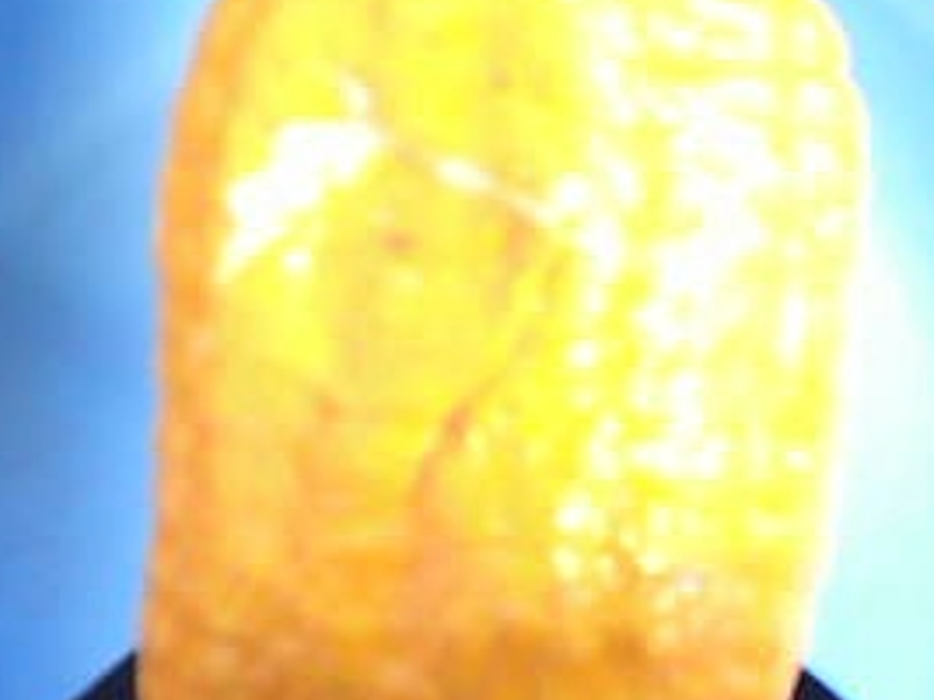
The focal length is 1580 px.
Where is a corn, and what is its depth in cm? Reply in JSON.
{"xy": [494, 491], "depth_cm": 8.1}
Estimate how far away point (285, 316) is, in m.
0.084
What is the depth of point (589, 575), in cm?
8.2
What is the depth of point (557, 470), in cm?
8.1
